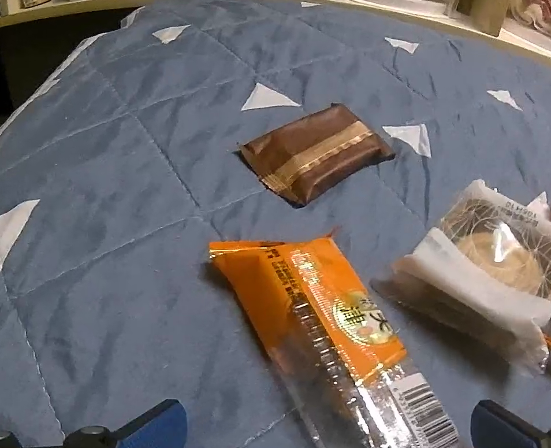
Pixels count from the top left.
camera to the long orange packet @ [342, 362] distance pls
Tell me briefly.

Depth: 13.9 centimetres.

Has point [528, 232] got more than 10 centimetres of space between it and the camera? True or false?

True

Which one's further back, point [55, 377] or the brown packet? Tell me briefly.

Probably the brown packet.

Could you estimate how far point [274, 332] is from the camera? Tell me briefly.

Estimated at 16.1 centimetres.

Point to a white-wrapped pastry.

[492, 269]

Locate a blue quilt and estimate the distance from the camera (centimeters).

[99, 240], 19.1 centimetres

